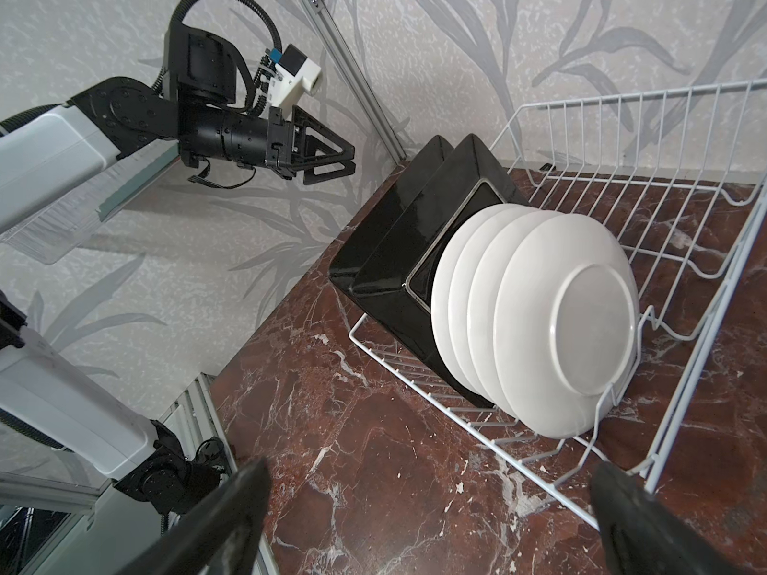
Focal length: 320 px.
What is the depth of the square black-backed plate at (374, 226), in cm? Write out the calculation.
True span ≈ 20.8 cm
Edges: (337, 286), (439, 135)
Span in the image = sqrt((439 - 337)^2 + (286 - 135)^2) = 182 px
Depth = focal length * true span / span in the image = 320 * 20.8 / 182 = 36.6 cm
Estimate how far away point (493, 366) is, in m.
0.27
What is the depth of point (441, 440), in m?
0.41
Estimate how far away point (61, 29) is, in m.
0.50
